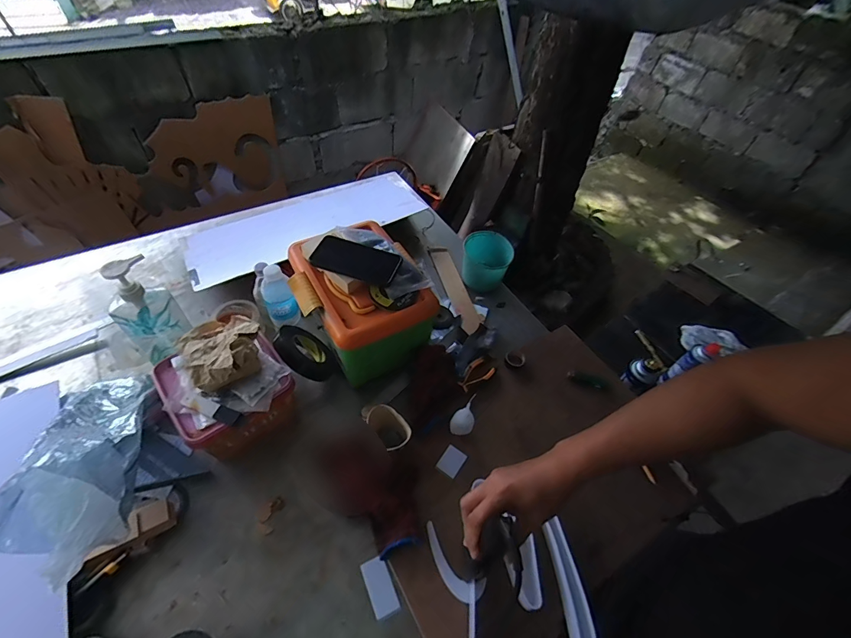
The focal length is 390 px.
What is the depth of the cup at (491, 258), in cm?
100.6
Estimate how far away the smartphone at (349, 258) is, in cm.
73.8
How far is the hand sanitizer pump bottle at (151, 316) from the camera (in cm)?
69.0
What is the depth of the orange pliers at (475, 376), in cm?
82.5
